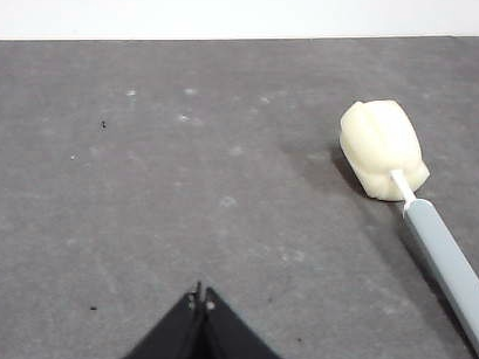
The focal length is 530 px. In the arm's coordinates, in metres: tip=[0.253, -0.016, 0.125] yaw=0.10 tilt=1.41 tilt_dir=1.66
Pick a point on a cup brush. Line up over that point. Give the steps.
Cup brush: pixel (444, 261)
Spot straight below the gripper: below the picture
Error right in the picture ~ 0.147 m
Error up in the picture ~ 0.149 m
Picture right, in the arm's axes = (cos(yaw), sin(yaw)) = (cos(0.10), sin(0.10)) = (0.995, 0.100)
Picture up, in the arm's axes = (-sin(yaw), cos(yaw)) = (-0.100, 0.995)
Move = error right * picture right + error up * picture up = 0.147 * (0.995, 0.100) + 0.149 * (-0.100, 0.995) = (0.131, 0.163) m
New position = tip + move = (0.253, -0.016) + (0.131, 0.163) = (0.384, 0.147) m
Length of the move = sqrt(0.131**2 + 0.163**2) = 0.209 m
Lined up to begin with (within 0.02 m)? 0.209 >= 0.02, so no
